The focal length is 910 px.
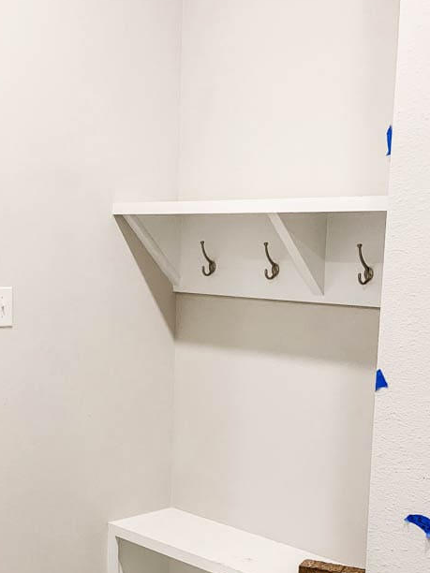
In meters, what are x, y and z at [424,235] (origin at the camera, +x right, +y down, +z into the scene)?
(0.42, -0.10, 1.86)

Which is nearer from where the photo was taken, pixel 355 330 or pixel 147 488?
pixel 355 330

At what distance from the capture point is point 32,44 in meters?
2.68

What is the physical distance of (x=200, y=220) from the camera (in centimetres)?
298

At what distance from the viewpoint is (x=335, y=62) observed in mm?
2634

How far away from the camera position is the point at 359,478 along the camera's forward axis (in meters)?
2.53

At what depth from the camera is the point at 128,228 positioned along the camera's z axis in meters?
2.94

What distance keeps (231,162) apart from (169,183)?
0.26 metres

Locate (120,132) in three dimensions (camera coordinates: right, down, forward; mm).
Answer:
(-298, -475, 2907)

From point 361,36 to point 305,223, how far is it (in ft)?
1.69

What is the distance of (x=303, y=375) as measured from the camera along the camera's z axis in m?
2.70

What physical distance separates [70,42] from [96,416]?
114 centimetres

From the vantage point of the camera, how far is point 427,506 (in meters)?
1.85

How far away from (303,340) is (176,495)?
806 millimetres

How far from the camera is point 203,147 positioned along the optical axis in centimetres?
301

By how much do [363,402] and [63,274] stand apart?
974 millimetres

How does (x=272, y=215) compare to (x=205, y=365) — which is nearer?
(x=272, y=215)

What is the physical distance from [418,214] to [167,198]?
1.33 m

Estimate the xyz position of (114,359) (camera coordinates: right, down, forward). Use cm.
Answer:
(-33, 24, 293)

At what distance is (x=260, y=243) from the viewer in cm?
278
